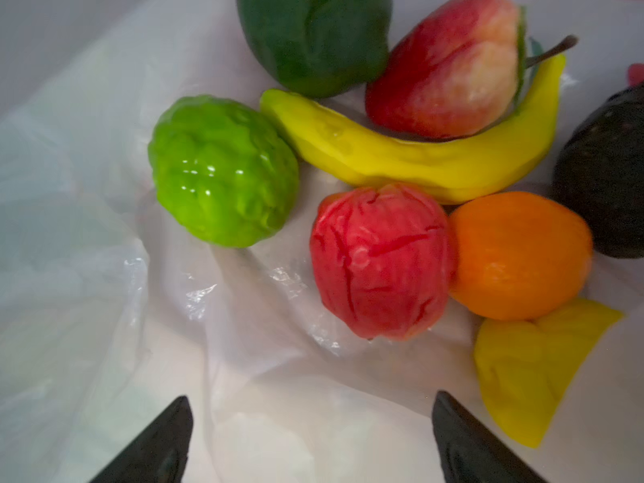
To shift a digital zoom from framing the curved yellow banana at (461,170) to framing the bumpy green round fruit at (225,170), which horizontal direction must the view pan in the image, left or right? left
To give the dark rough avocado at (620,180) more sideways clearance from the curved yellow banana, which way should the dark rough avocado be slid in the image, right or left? right
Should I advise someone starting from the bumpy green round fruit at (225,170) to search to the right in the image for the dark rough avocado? yes
